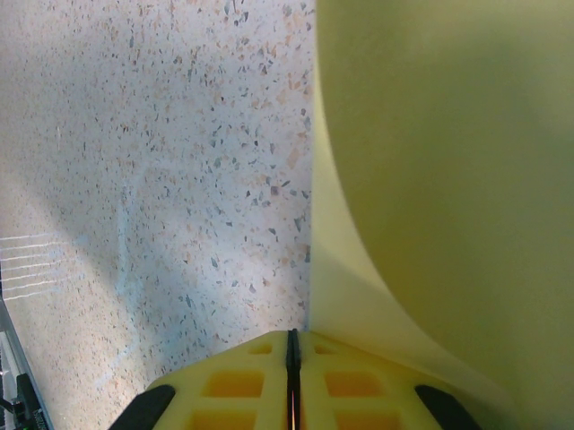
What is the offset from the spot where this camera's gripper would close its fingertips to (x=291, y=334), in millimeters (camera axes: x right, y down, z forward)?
(-1, -6, -7)

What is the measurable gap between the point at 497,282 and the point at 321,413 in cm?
3.6

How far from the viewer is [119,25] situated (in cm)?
16.4

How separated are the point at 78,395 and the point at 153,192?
224 mm

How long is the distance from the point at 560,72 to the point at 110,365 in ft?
0.817

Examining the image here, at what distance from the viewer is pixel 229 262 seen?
0.119 m

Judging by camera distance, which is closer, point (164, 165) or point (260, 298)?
point (260, 298)

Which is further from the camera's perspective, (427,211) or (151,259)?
(151,259)

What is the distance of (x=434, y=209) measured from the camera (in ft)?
0.213

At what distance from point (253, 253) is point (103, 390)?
0.192 metres

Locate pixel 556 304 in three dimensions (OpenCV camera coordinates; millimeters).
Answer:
(42, 13, 54)

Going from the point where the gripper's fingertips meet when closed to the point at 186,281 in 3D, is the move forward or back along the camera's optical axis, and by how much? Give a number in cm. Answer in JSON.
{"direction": "forward", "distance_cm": 4.7}

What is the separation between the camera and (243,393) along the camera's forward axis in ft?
0.233

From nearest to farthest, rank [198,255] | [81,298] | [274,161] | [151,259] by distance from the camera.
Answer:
[274,161]
[198,255]
[151,259]
[81,298]

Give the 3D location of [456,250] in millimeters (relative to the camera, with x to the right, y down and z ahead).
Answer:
(30, 6, 63)

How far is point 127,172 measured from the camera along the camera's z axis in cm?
17.2

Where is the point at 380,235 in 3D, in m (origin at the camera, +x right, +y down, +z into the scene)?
(0.019, 0.003, 0.073)

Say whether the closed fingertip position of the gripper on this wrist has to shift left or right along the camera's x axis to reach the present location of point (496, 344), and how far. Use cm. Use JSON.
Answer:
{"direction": "right", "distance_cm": 3.5}

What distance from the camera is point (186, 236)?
0.450ft

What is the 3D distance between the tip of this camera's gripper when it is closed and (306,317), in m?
0.009

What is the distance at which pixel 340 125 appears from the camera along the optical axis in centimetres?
7.8

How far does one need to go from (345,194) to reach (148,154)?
0.110 metres

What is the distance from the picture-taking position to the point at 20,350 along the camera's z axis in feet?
1.544

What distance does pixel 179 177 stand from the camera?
0.451 feet

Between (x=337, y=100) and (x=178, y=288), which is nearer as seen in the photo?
(x=337, y=100)

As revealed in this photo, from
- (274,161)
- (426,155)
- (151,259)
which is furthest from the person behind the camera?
(151,259)

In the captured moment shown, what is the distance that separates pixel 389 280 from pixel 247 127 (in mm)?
63
